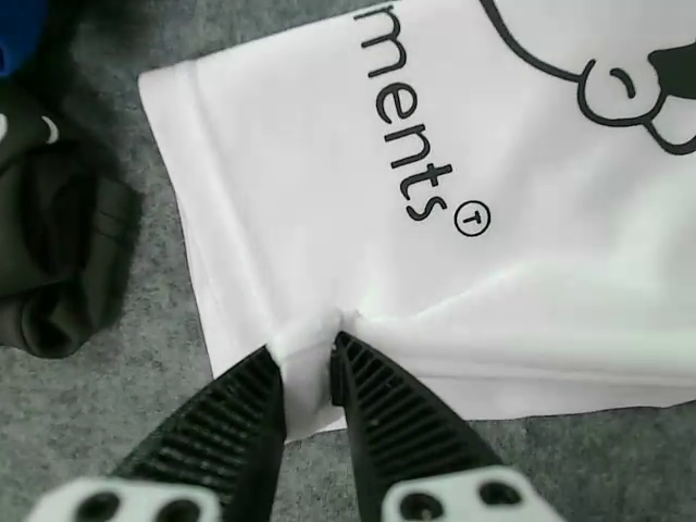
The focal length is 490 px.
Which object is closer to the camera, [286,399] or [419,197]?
[286,399]

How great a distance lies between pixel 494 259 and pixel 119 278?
0.421 ft

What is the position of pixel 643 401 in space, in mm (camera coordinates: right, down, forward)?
(102, 48, 164)

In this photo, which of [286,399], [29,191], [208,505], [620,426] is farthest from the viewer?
[620,426]

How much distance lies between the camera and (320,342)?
12.6 centimetres

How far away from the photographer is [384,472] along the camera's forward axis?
8.2cm

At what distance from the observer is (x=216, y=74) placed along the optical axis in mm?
164

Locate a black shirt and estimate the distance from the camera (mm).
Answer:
(54, 273), 158 mm

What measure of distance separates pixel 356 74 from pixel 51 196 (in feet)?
0.335

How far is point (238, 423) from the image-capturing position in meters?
0.094

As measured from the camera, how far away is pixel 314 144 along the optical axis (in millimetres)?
158

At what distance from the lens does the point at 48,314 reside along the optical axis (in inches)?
6.47

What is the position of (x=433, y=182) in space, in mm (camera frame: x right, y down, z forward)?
(30, -23, 155)

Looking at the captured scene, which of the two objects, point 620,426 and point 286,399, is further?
point 620,426

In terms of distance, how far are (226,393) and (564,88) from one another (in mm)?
135

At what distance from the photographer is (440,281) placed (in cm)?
15.3

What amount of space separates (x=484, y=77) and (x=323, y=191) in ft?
0.206

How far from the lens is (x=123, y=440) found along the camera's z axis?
184 millimetres
